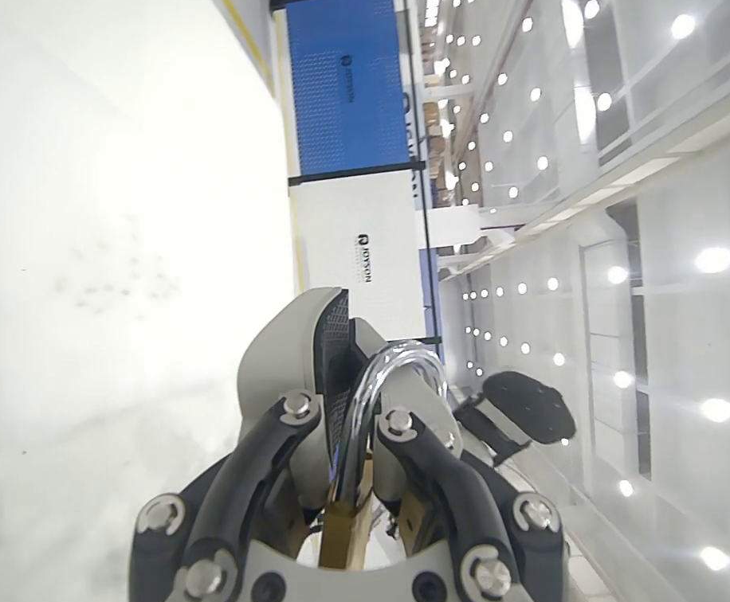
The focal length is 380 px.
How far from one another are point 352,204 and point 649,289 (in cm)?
556.1

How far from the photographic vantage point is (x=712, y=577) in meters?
4.846

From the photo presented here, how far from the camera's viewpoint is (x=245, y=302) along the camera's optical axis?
0.475 m

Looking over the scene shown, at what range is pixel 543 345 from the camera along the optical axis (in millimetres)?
8029

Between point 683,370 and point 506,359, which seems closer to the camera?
point 683,370

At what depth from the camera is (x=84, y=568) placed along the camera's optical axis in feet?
0.654

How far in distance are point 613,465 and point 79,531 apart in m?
8.295

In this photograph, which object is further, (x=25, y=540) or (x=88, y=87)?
(x=88, y=87)

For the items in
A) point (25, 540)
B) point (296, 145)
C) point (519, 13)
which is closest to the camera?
point (25, 540)

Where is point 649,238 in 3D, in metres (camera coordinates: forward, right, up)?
(6.076, 4.573, 1.008)

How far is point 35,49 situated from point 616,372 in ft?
26.325

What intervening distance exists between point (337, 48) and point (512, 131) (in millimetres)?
5439

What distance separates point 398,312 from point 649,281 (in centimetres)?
523.1

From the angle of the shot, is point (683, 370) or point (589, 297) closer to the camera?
point (683, 370)

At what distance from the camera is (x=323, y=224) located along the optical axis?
3169 mm

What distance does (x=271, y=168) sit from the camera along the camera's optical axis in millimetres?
609

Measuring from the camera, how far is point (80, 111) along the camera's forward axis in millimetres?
221

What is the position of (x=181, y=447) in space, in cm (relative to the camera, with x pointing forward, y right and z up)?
(31.3, -15.8, -12.6)

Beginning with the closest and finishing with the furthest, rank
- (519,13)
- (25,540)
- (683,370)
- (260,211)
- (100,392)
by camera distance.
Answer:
(25,540) < (100,392) < (260,211) < (683,370) < (519,13)

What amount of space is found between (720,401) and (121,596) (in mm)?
7148

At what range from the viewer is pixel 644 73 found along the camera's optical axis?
513.9cm

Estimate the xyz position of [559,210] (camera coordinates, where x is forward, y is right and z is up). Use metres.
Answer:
(6.863, 3.453, 1.607)

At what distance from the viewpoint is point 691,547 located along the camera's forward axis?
5.176 meters
